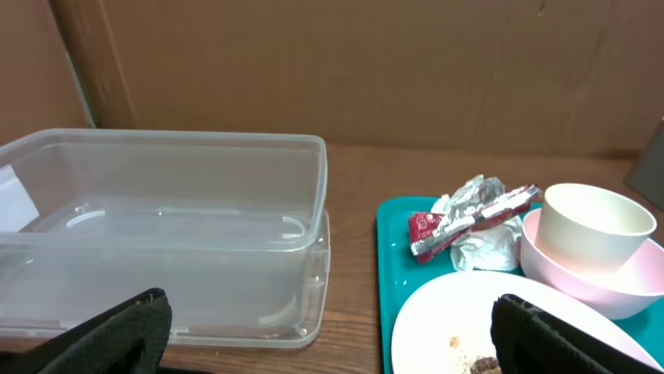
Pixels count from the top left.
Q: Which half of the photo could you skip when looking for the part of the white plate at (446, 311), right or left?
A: Left.
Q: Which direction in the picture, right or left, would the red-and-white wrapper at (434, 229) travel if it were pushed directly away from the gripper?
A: Right.
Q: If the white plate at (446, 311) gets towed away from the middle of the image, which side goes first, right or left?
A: Right.
